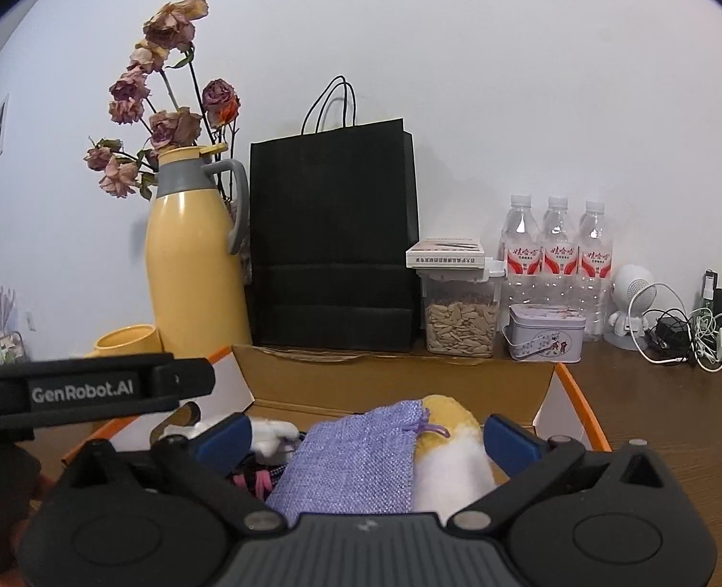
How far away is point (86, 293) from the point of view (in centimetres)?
86.9

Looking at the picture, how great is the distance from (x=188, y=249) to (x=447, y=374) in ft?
1.11

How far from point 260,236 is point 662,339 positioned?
0.69m

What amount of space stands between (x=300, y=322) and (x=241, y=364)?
0.19 meters

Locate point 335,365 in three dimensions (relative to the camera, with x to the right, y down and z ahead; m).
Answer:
(-0.024, 0.068, 0.331)

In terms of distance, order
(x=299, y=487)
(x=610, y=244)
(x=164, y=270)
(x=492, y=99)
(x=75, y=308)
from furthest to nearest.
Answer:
(x=75, y=308), (x=492, y=99), (x=610, y=244), (x=164, y=270), (x=299, y=487)

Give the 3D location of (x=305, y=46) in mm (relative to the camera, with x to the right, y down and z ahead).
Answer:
(-105, -467, 546)

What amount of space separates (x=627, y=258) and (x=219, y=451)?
0.64m

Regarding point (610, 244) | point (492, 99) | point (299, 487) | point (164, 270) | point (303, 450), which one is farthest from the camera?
point (492, 99)

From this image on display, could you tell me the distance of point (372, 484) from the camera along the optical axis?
17.7 cm

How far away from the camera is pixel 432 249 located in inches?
17.50

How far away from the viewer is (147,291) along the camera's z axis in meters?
0.78

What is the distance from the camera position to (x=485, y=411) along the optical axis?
11.78 inches

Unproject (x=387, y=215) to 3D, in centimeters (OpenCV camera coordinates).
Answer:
(3.5, -10.5, 47.3)

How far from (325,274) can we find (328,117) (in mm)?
288

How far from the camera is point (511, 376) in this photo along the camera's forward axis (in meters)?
0.29

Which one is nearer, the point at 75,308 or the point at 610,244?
the point at 610,244

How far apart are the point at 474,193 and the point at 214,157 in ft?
1.31

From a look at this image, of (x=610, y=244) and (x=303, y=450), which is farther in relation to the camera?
(x=610, y=244)

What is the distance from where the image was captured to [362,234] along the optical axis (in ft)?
1.61

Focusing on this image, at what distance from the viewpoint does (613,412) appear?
0.980ft

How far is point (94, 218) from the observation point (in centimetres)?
79.2

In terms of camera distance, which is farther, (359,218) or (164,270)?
(359,218)
